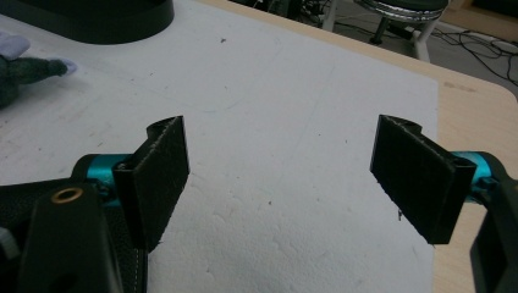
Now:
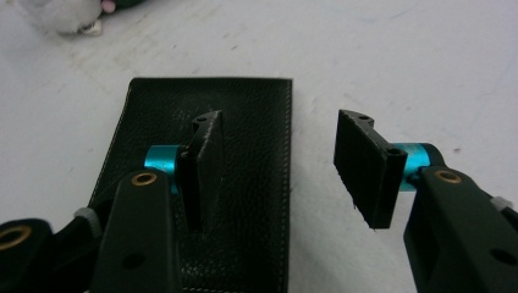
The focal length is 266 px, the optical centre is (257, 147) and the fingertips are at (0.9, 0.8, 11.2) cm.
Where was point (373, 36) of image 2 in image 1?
[214, 123]
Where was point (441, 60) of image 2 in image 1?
[261, 137]
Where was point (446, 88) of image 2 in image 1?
[263, 158]
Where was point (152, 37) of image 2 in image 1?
[14, 142]
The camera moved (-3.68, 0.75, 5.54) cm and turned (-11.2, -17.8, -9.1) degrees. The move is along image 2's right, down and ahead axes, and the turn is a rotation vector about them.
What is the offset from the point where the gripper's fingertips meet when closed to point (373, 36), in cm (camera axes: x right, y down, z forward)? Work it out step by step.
In image 1: (214, 123)
Lens distortion: small
With the camera's turn undone = (214, 123) rotated by (11.2, 17.8, 9.1) degrees = (306, 69)
Parallax in x = 306 − 373 = -67 px
Pixels from centre = 306 − 257 = 49 px
Depth = (focal length × move right − pixels from centre × move ahead) ÷ parallax = (266 × (-3.68) − 49 × 5.54) ÷ (-67) = (-978.88 − 271.46) ÷ (-67) = -1250.34 ÷ (-67) = 18.7 cm
Right of the camera = (x − centre x) × depth ÷ focal length = (373 − 257) × 18.7 ÷ 266 = 8.2 cm
Down from the camera = (y − centre y) × depth ÷ focal length = (36 − 147) × 18.7 ÷ 266 = -7.8 cm
From the fingertips = (right, down, depth) − fingertips = (8.2, -7.8, 18.7) − (0.9, 0.8, 11.2) = (7.3, -8.6, 7.5) cm
Would closing now pinch that exact spot? no
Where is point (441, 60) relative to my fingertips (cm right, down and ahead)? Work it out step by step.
In image 1: (261, 137)
Lens distortion: small
With the camera's turn undone = (261, 137) rotated by (11.2, 17.8, 9.1) degrees = (354, 89)
Parallax in x = 354 − 441 = -87 px
Pixels from centre = 354 − 257 = 97 px
Depth = (focal length × move right − pixels from centre × move ahead) ÷ parallax = (266 × (-3.68) − 97 × 5.54) ÷ (-87) = (-978.88 − 537.38) ÷ (-87) = -1516.26 ÷ (-87) = 17.4 cm
Right of the camera = (x − centre x) × depth ÷ focal length = (441 − 257) × 17.4 ÷ 266 = 12.0 cm
Down from the camera = (y − centre y) × depth ÷ focal length = (60 − 147) × 17.4 ÷ 266 = -5.7 cm
From the fingertips = (right, down, depth) − fingertips = (12.0, -5.7, 17.4) − (0.9, 0.8, 11.2) = (11.1, -6.5, 6.2) cm
Would closing now pinch that exact spot? no
